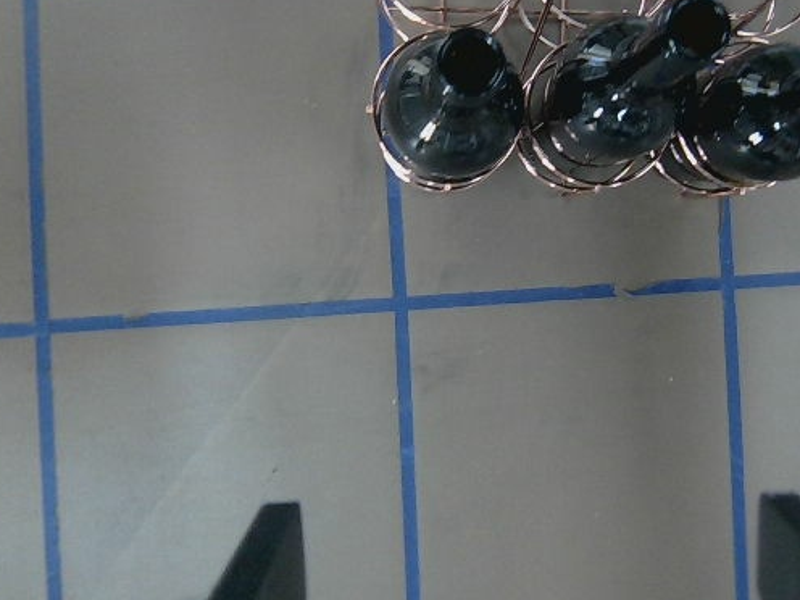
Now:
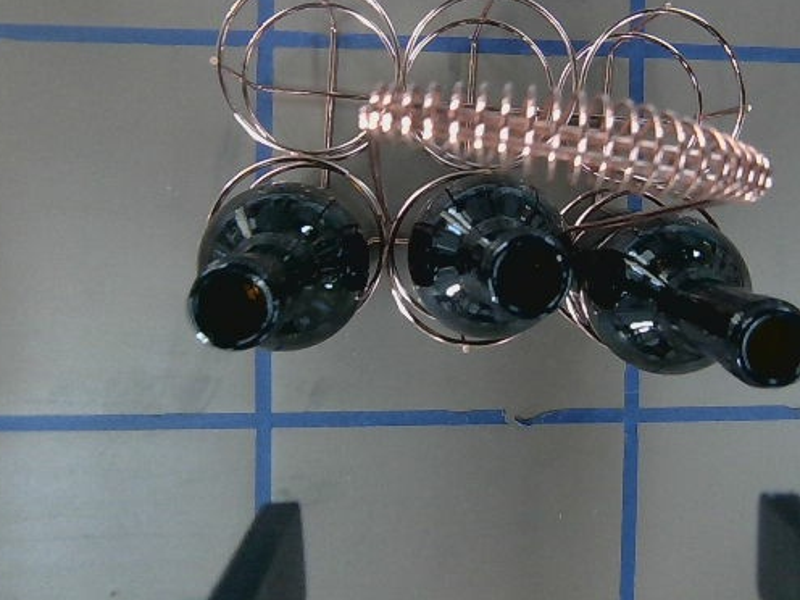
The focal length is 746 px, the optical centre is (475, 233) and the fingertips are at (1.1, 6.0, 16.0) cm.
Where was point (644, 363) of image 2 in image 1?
[760, 171]
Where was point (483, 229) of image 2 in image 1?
[621, 48]
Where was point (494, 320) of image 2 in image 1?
[630, 134]
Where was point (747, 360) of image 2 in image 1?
out of view
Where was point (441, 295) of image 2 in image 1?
[589, 119]
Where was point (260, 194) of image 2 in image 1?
[426, 44]
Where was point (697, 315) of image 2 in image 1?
out of view
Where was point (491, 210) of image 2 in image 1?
[622, 35]
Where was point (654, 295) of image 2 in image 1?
[770, 101]
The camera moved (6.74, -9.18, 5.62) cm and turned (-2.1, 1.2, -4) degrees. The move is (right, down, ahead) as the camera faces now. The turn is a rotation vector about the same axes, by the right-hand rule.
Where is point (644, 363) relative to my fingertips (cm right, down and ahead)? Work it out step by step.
In image 1: (760, 171)
Lens distortion: small
Without the rotation = (760, 171) rotated by (2.1, -1.2, 4) degrees = (748, 163)
Disparity in y = 163 - 363 = -200 px
Pixels from centre = 163 - 233 = -70 px
Depth = (focal length * move down - pixels from centre * move ahead) / disparity = (746 * (-9.18) - (-70) * 5.62) / (-200) = (-6848.28 - (-393.4)) / (-200) = -6454.88 / (-200) = 32.3 cm
Right of the camera = (x - centre x) * depth / focal length = (644 - 475) * 32.3 / 746 = 7.3 cm
Down from the camera = (y - centre y) * depth / focal length = (363 - 233) * 32.3 / 746 = 5.6 cm
Offset = (right, down, depth) - fingertips = (7.3, 5.6, 32.3) - (1.1, 6.0, 16.0) = (6.2, -0.4, 16.3) cm
Would the fingertips close on that exact spot? no
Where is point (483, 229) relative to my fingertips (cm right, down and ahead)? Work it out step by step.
In image 1: (621, 48)
Lens distortion: small
Without the rotation = (621, 48) rotated by (2.1, -1.2, 4) degrees = (620, 30)
Disparity in y = 30 - 229 = -199 px
Pixels from centre = 30 - 233 = -203 px
Depth = (focal length * move down - pixels from centre * move ahead) / disparity = (746 * (-9.18) - (-203) * 5.62) / (-199) = (-6848.28 - (-1140.86)) / (-199) = -5707.42 / (-199) = 28.7 cm
Right of the camera = (x - centre x) * depth / focal length = (483 - 475) * 28.7 / 746 = 0.3 cm
Down from the camera = (y - centre y) * depth / focal length = (229 - 233) * 28.7 / 746 = -0.2 cm
Offset = (right, down, depth) - fingertips = (0.3, -0.2, 28.7) - (1.1, 6.0, 16.0) = (-0.8, -6.2, 12.7) cm
Would the fingertips close on that exact spot? no
